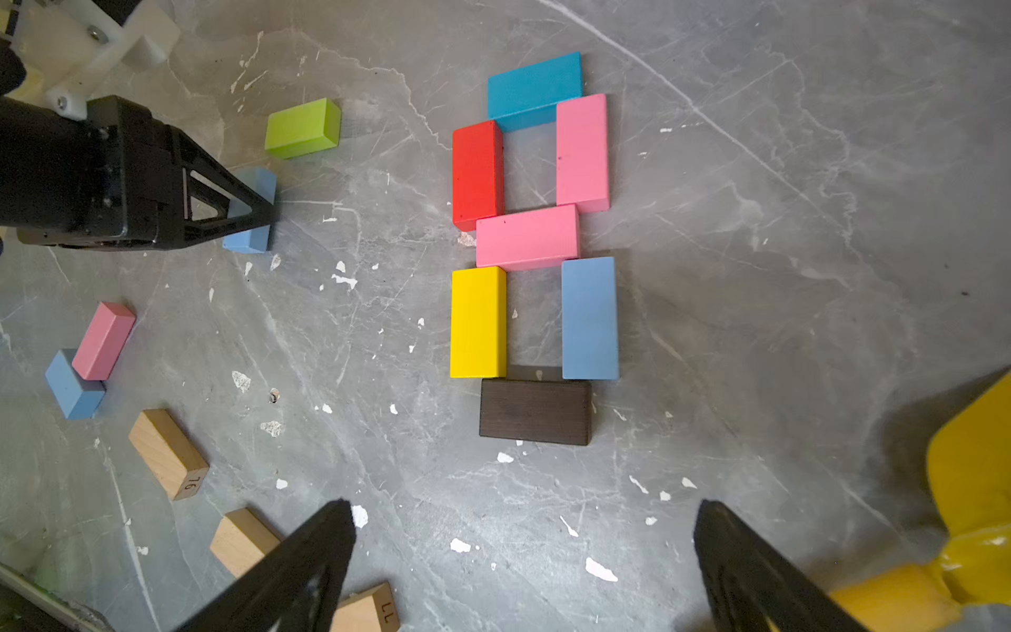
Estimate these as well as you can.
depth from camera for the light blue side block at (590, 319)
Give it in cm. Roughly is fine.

19 cm

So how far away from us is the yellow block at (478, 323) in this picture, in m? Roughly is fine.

0.20 m

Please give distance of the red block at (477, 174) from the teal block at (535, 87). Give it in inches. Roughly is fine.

2 in

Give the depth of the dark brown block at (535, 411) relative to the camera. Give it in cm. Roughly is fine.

19 cm

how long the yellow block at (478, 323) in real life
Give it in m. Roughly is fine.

0.06 m

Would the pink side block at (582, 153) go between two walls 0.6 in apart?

No

